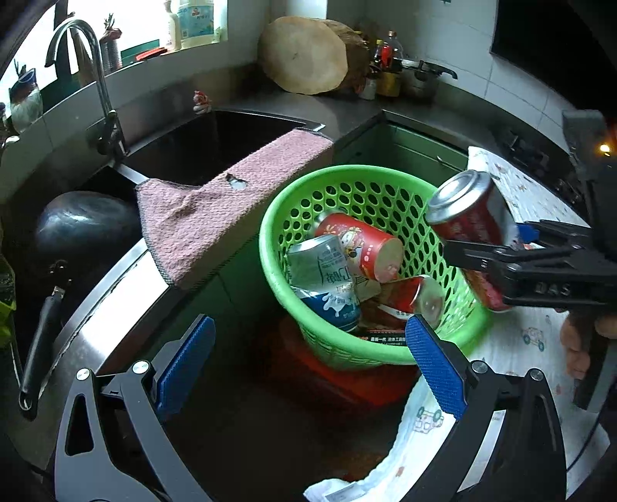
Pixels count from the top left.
Okay, how far behind the pink towel at pixel x=231, y=200 does the spot at pixel x=266, y=139 sit? (in mm) Roughly is fine. Return JSON. -> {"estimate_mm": 267}
Okay, how far behind the red cartoon can at pixel x=363, y=246 does the spot at pixel x=370, y=100 sit? (in mm) Roughly is fine. Return JSON. -> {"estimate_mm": 438}
Okay, how far behind the spot at pixel x=493, y=241 does the spot at pixel x=127, y=183 sit? (in mm) Roughly is fine. Return JSON. -> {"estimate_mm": 225}
farther from camera: the spot at pixel x=116, y=245 or the spot at pixel x=128, y=362? Return JSON. -> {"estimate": "spot at pixel x=116, y=245"}
Estimate how far from the lens the silver-blue milk can at pixel x=324, y=270 is. (in mm) Roughly is fine. Return JSON. -> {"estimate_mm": 257}
How far is the pink towel at pixel x=231, y=200 to the spot at pixel x=493, y=241? (in mm) Roughly is fine. Return JSON. -> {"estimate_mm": 295}
How far does the red cartoon can at pixel x=363, y=246 sit from the silver-blue milk can at pixel x=324, y=270? (in mm) Roughly is fine. Return JSON. -> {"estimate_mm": 53}
Depth of the spot at pixel x=203, y=261 from the viewer? (in mm) Roughly is fine. Return JSON. -> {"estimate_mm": 249}
